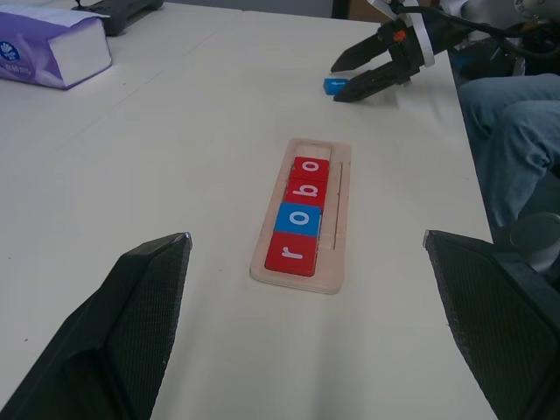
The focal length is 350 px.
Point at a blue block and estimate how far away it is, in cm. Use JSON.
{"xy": [298, 219], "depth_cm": 22.1}
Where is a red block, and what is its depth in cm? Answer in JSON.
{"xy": [292, 253], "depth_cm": 20.3}
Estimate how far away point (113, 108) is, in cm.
34.0
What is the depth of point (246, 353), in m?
0.167
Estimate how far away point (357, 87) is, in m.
0.355
